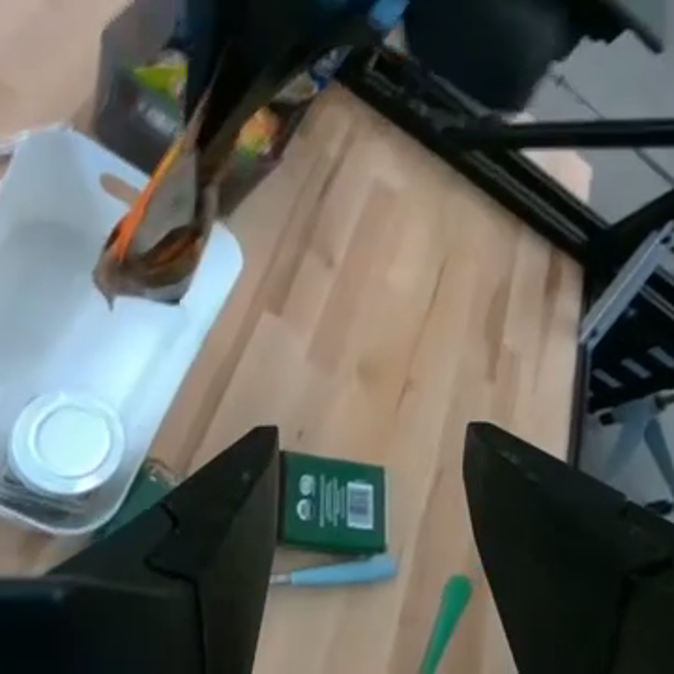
The distance from the fingertips to the green box seen at 334,487 is 0.298 m.
In this image, the white tray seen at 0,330 sits on the gripper's left.
The forward offset of the white tray from the gripper's fingertips along the gripper's pointing direction is 0.240 m.
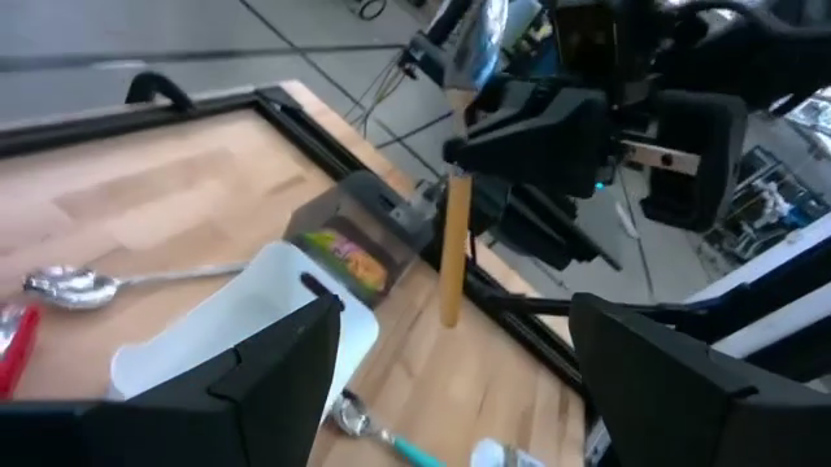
The distance from the fingertips to the spoon seen at 70,287 is 0.363 m.
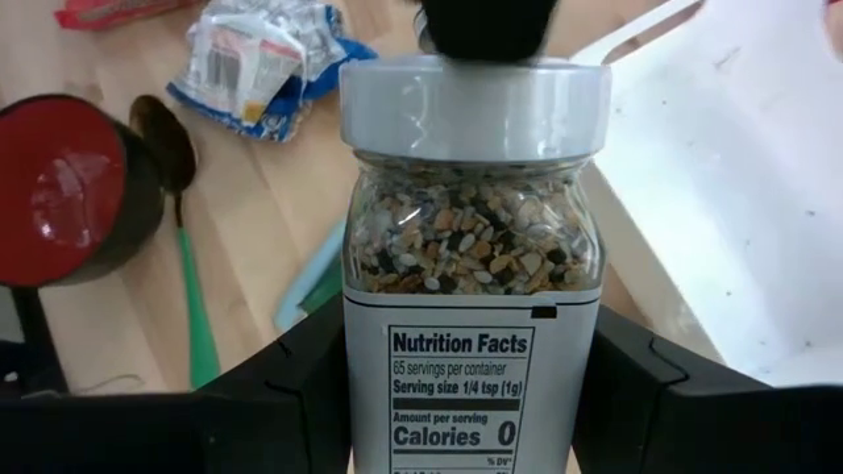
The distance from the fingertips to the spice jar seen at 472,250 is 0.050 m.
